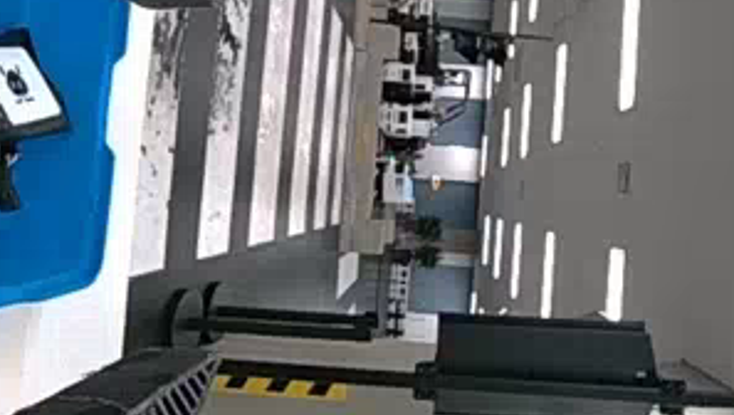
I need to know which of the spot at x=675, y=327 and the spot at x=6, y=300 is farther from the camera.
Answer: The spot at x=675, y=327 is further away.
How far off is the spot at x=6, y=300 from the spot at x=80, y=139?
Answer: It comes to 0.5 ft.
camera to the spot at x=446, y=297 distance pls
Answer: I'd estimate 40.2 ft.
